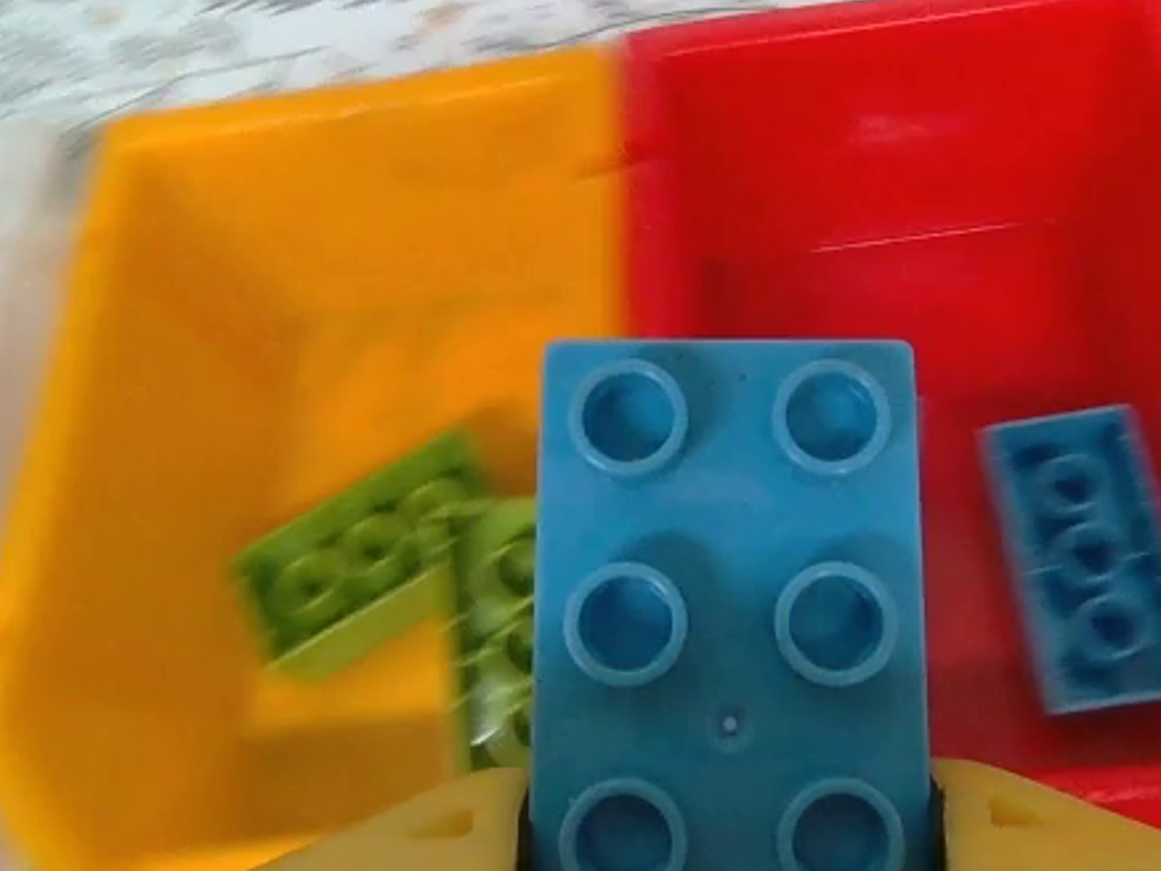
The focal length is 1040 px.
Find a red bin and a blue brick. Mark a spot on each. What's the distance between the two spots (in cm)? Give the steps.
Red bin: pixel (917, 139), depth ~ 24.7 cm
Blue brick: pixel (731, 667), depth ~ 8.3 cm
Difference in the image plane ~ 10.0 cm
Depth difference = 24.7 - 8.3 = 16.4 cm
Total distance = sqrt(difference in the image plane**2 + depth difference**2) = sqrt(10.0**2 + 16.4**2) = 19.2 cm
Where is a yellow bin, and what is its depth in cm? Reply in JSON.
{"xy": [256, 319], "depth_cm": 26.9}
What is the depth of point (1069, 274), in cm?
27.1
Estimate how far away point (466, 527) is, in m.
0.235
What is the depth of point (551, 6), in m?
0.345
